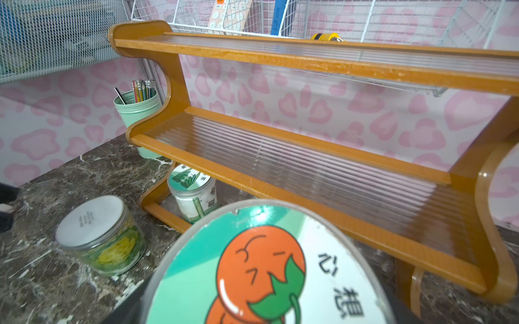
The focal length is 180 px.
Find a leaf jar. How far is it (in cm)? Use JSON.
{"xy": [98, 232], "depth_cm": 26.1}
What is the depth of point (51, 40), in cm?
41.1
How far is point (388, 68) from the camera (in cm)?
13.5
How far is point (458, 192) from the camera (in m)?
0.219
